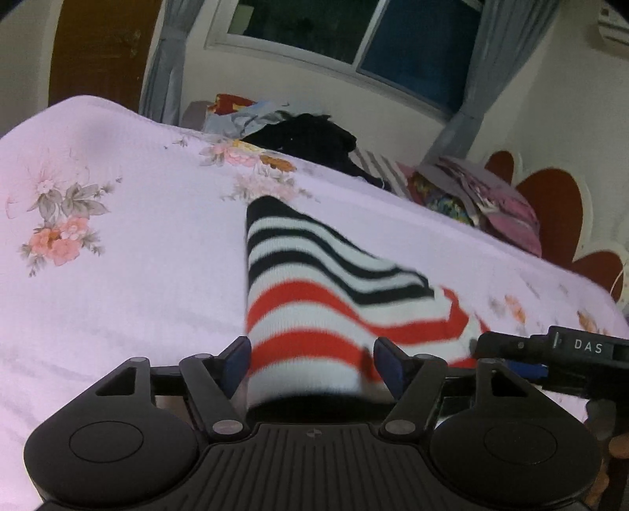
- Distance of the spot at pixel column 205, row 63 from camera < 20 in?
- No.
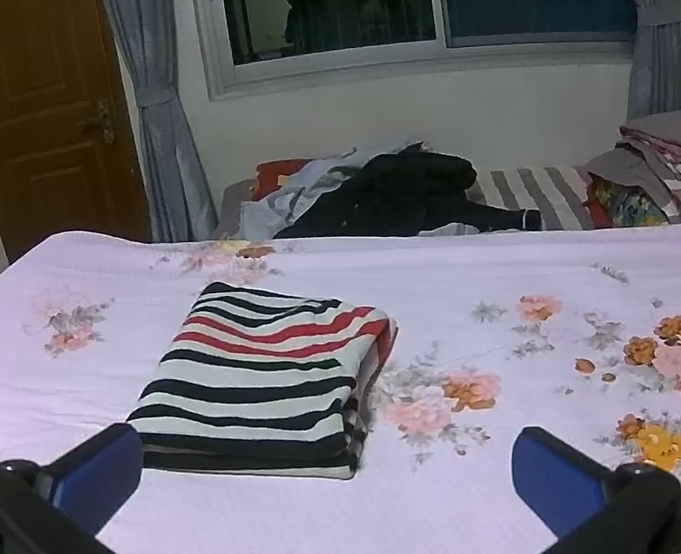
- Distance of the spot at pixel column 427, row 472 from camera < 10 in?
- No.
